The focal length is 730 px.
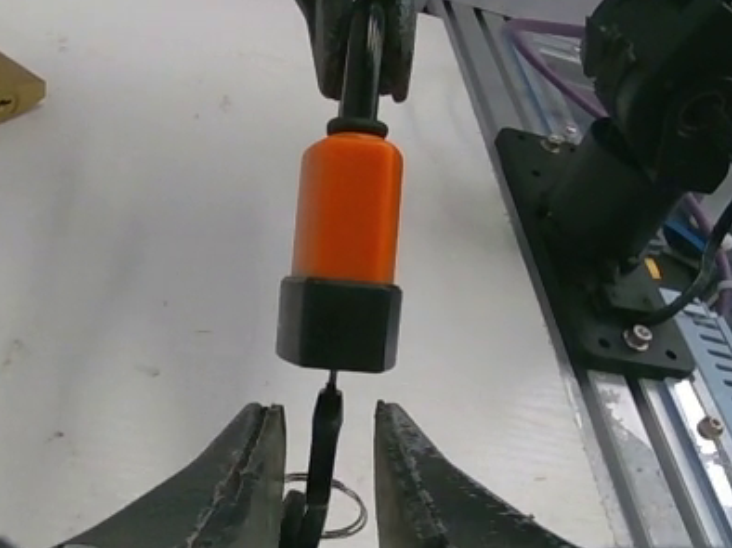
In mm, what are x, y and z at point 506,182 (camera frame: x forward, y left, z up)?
(458, -85, 55)

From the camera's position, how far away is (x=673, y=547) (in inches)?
11.62

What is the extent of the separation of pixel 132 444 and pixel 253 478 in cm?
16.2

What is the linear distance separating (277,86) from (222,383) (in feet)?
0.755

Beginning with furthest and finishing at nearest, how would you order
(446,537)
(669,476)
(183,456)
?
(669,476) → (183,456) → (446,537)

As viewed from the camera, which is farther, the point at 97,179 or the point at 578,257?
the point at 578,257

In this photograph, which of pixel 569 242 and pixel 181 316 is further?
pixel 569 242

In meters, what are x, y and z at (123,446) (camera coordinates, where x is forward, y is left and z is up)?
(0.242, 0.083, -0.059)

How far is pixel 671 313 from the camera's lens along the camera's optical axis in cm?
37.3

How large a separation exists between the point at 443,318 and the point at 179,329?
124 millimetres

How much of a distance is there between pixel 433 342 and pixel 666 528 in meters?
0.124

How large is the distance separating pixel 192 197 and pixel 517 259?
174 mm

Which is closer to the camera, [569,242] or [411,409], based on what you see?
[411,409]

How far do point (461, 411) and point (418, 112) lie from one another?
9.30 inches

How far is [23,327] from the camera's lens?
263 mm

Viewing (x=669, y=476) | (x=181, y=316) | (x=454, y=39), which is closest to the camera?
(x=181, y=316)

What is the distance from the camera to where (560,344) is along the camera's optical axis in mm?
363

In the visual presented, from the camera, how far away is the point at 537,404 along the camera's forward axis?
0.324 metres

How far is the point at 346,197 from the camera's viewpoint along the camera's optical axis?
0.128 meters

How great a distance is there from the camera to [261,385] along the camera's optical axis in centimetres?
28.1

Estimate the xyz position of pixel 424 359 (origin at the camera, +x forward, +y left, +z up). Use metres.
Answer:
(0.321, -0.025, -0.038)

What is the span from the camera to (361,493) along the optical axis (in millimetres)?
93

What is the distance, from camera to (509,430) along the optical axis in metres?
0.307
